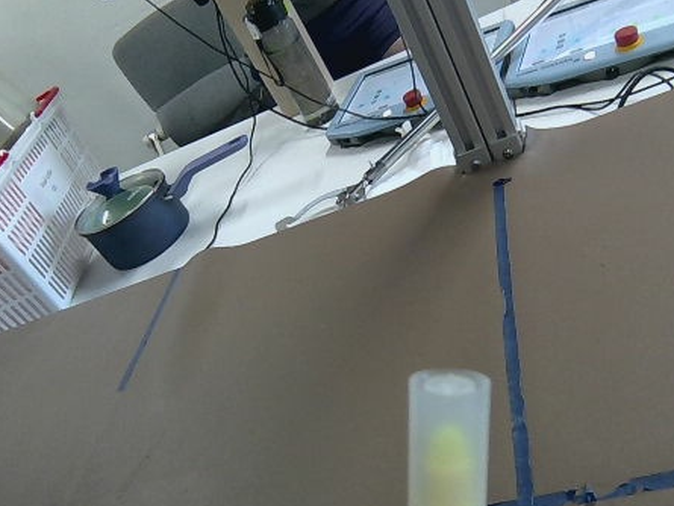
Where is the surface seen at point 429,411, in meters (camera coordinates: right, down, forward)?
(0.017, 0.029, 0.125)

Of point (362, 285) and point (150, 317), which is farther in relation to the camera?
point (150, 317)

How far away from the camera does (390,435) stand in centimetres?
48.3

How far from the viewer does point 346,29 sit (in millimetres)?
1541

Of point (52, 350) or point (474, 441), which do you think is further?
point (52, 350)

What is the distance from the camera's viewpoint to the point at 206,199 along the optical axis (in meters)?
1.261

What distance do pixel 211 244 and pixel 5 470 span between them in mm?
486

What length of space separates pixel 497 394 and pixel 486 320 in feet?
0.249

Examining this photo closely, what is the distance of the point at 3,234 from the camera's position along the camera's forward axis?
1079mm

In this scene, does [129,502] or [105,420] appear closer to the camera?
[129,502]

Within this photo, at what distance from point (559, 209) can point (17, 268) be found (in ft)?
2.760

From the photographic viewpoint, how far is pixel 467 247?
60.6 centimetres

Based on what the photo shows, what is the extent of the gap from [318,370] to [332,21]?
1148 millimetres

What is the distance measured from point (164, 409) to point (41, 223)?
659 mm

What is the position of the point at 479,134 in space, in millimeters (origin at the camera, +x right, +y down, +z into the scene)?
(134, -112, 658)

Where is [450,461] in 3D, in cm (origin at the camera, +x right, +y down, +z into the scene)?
(2.0, 3.7, 12.3)

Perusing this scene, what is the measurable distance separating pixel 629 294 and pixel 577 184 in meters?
0.154

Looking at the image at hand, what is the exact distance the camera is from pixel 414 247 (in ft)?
2.121

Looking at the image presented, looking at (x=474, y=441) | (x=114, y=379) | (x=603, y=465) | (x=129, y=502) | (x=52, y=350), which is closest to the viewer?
(x=474, y=441)

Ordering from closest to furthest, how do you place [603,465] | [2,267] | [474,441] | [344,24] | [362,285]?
[474,441] < [603,465] < [362,285] < [2,267] < [344,24]

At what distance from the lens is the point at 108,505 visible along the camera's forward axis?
579 mm

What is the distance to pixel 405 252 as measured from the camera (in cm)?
64.9

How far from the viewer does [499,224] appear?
23.93 inches
